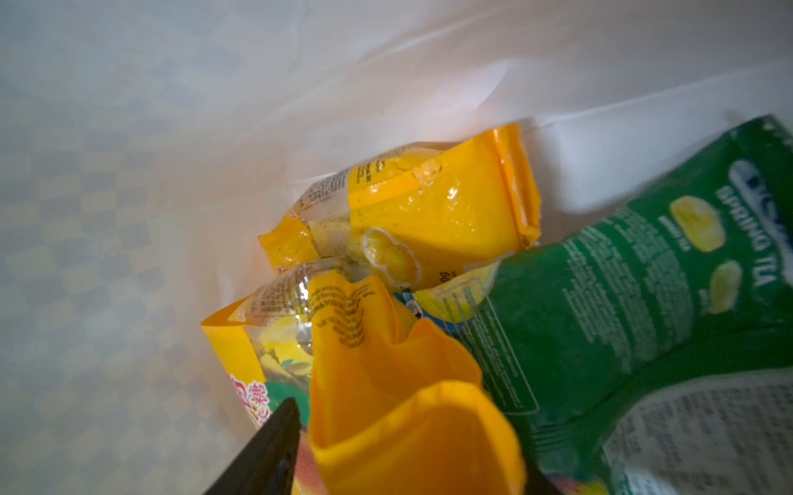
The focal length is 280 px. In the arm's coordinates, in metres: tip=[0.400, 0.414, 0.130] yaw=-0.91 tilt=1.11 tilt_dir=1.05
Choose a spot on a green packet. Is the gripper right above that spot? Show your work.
Green packet: at (662, 341)
Spot straight below the gripper: (384, 407)
Offset right in the image ≈ 0.081 m
Offset up in the image ≈ 0.018 m
Image right, in the arm's axes = (cos(yaw), sin(yaw)) = (cos(-0.91), sin(-0.91)) = (0.614, -0.790)
Image up, in the arm's axes = (-sin(yaw), cos(yaw)) = (0.790, 0.614)
Move = offset right * image right + offset up * image up = 0.081 * (0.614, -0.790) + 0.018 * (0.790, 0.614) = (0.064, -0.053) m
New position = tip + move = (0.400, 0.414) + (0.064, -0.053) = (0.464, 0.361) m
Distance to move = sqrt(0.064^2 + (-0.053)^2) = 0.083 m
Lined up (within 0.02 m)? 0.083 >= 0.02, so no
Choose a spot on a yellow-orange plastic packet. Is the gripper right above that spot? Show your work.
Yellow-orange plastic packet: at (425, 212)
Spot straight below the gripper: (384, 407)
Offset right in the image ≈ 0.018 m
Offset up in the image ≈ 0.074 m
Image right, in the arm's axes = (cos(yaw), sin(yaw)) = (cos(-0.91), sin(-0.91)) = (0.614, -0.790)
Image up, in the arm's axes = (-sin(yaw), cos(yaw)) = (0.790, 0.614)
Move = offset right * image right + offset up * image up = 0.018 * (0.614, -0.790) + 0.074 * (0.790, 0.614) = (0.070, 0.031) m
New position = tip + move = (0.400, 0.414) + (0.070, 0.031) = (0.470, 0.445) m
Distance to move = sqrt(0.070^2 + 0.031^2) = 0.077 m
Lined up (within 0.02 m)? 0.077 >= 0.02, so no
